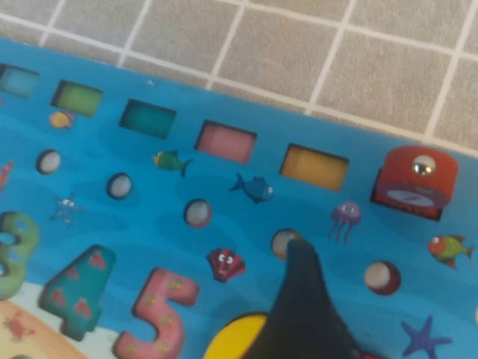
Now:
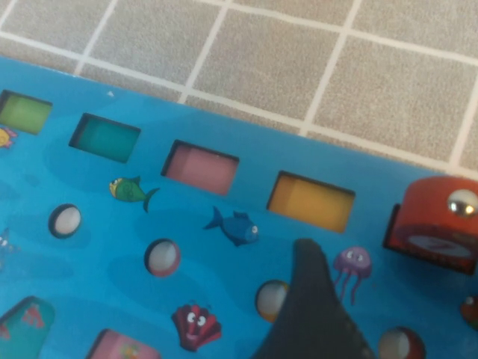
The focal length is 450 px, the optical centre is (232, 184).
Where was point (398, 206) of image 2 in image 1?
[380, 169]
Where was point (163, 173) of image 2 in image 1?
[195, 147]
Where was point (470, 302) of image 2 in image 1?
[436, 241]
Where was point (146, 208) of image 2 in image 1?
[183, 175]
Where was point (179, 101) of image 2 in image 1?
[206, 87]
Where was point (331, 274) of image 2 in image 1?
[330, 223]
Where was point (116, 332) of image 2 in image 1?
[164, 270]
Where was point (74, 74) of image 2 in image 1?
[118, 65]
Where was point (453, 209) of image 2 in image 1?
[416, 170]
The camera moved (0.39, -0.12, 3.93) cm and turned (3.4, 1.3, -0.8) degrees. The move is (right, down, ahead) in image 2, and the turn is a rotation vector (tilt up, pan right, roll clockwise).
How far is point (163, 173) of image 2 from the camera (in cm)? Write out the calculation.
In image 1: (195, 147)
Lens distortion: small
Without the rotation = (195, 147) rotated by (-3.4, -1.3, 0.8) degrees = (185, 173)
Shift in x = 185 − 163 = 22 px
Pixels from centre = 185 − 232 = -47 px
Depth = (focal length × move right − pixels from centre × move ahead) / shift = (450 × 0.39 − (-47) × 3.93) / 22 = (175.5 − (-184.71)) / 22 = 360.21 / 22 = 16.4 cm
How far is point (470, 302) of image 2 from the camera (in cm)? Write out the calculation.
In image 1: (436, 241)
Lens distortion: small
Without the rotation = (436, 241) rotated by (-3.4, -1.3, 0.8) degrees = (425, 270)
Shift in x = 425 − 470 = -45 px
Pixels from centre = 425 − 232 = 193 px
Depth = (focal length × move right − pixels from centre × move ahead) / shift = (450 × 0.39 − 193 × 3.93) / (-45) = (175.5 − 758.49) / (-45) = -582.99 / (-45) = 13.0 cm
